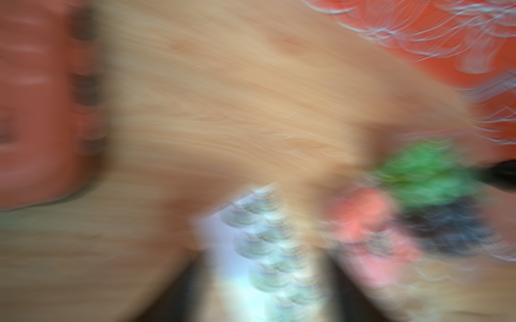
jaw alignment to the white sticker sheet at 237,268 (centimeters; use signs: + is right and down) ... -2.1, 6.6
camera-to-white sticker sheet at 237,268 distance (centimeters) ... 15.8
